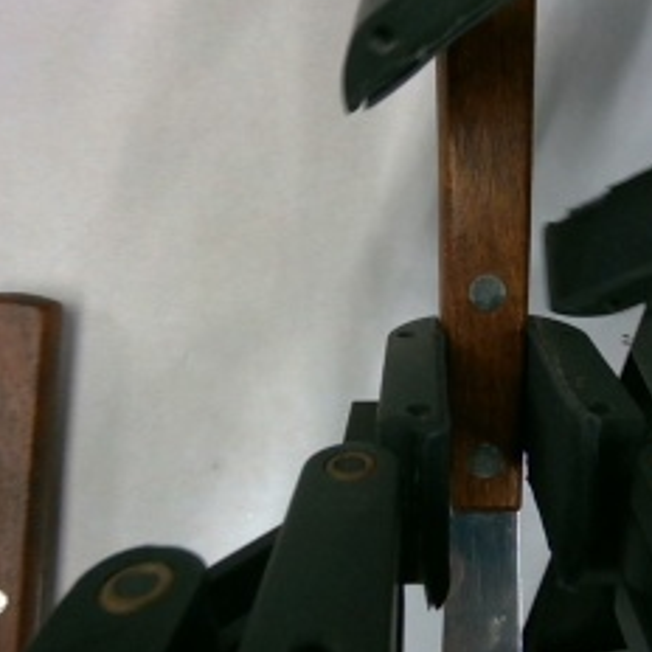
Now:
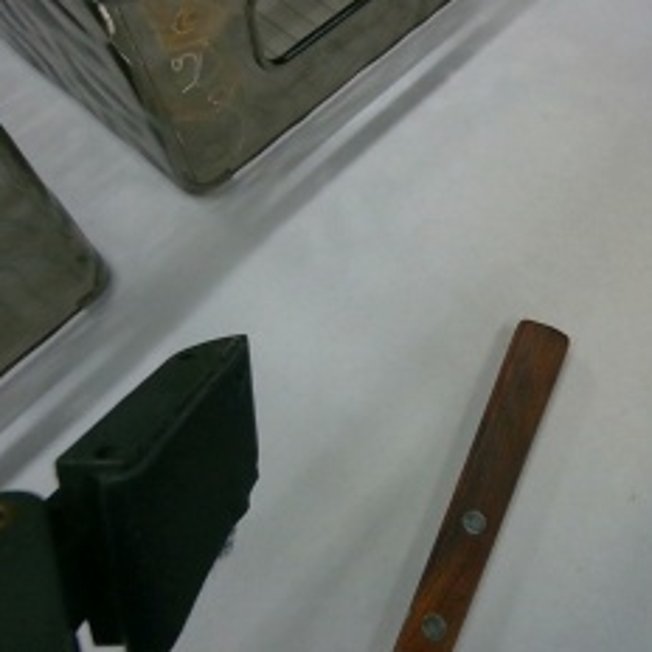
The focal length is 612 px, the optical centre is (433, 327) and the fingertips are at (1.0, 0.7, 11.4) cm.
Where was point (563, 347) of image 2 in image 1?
[51, 315]
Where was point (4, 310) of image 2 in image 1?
out of view
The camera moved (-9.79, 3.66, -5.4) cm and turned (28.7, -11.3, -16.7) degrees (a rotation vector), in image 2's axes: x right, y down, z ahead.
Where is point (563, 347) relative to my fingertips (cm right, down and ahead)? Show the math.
Same point in image 1: (51, 315)
Lens distortion: small
With the camera's turn undone = (51, 315) rotated by (-28.7, 11.3, 16.7) degrees = (156, 530)
Disparity in x = 156 - 563 = -407 px
Pixels from centre = 156 - 433 = -277 px
Depth = (focal length * move right - pixels from centre * move ahead) / disparity = (612 * (-9.79) - (-277) * (-5.4)) / (-407) = (-5991.48 - 1495.8) / (-407) = -7487.28 / (-407) = 18.4 cm
Right of the camera = (x - centre x) * depth / focal length = (563 - 433) * 18.4 / 612 = 3.9 cm
Down from the camera = (y - centre y) * depth / focal length = (347 - 327) * 18.4 / 612 = 0.6 cm
From the fingertips = (right, down, depth) - fingertips = (3.9, 0.6, 18.4) - (1.0, 0.7, 11.4) = (2.9, -0.1, 7.0) cm
Is that point where the fingertips would close? no
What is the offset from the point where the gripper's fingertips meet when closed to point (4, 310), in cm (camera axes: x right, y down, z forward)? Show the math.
Same point in image 1: out of view, so can't triangulate
Estimated depth: about 15.3 cm
Right of the camera = (x - centre x) * depth / focal length = (4 - 433) * 15.3 / 612 = -10.7 cm
Down from the camera = (y - centre y) * depth / focal length = (310 - 327) * 15.3 / 612 = -0.4 cm
From the fingertips = (right, down, depth) - fingertips = (-10.7, -0.4, 15.3) - (1.0, 0.7, 11.4) = (-11.7, -1.1, 3.9) cm
Is that point where the fingertips would close? no
